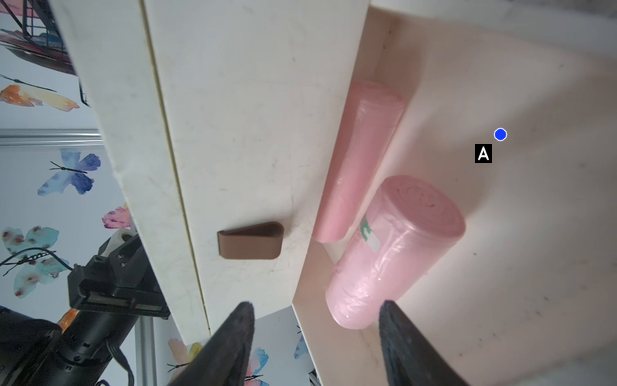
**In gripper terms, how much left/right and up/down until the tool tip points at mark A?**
Just 9.4 cm right and 6.4 cm up.

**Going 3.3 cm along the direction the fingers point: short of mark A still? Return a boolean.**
true

